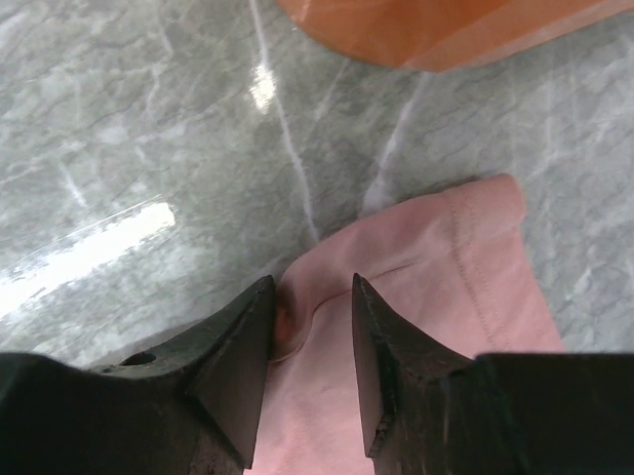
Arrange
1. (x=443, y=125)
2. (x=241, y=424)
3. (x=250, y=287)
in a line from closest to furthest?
(x=241, y=424) → (x=250, y=287) → (x=443, y=125)

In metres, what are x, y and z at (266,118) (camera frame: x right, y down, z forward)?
(-0.018, -0.042, 0.145)

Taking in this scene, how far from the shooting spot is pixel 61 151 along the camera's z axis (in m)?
0.134

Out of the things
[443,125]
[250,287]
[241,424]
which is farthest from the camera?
[443,125]

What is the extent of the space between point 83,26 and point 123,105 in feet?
0.088

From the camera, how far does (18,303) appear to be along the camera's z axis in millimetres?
138

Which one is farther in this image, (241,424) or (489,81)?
(489,81)

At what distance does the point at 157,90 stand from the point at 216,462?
0.116 meters

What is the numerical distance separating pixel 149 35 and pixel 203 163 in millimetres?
45

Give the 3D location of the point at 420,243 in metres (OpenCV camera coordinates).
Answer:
(0.039, 0.002, 0.152)

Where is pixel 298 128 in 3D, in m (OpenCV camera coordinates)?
(-0.007, -0.039, 0.147)

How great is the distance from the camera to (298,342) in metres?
0.151

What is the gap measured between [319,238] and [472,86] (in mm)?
85

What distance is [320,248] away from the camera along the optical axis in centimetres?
15.1

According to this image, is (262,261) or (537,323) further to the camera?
(537,323)

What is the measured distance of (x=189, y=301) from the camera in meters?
0.148

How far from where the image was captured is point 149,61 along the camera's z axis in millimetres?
136

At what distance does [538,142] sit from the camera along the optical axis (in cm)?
16.5

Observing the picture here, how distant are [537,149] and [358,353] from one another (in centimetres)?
11.5

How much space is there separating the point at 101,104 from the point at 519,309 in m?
0.180

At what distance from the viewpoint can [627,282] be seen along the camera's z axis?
0.182 m

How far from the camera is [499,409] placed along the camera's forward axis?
0.031 meters

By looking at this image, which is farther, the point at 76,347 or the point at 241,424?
the point at 76,347
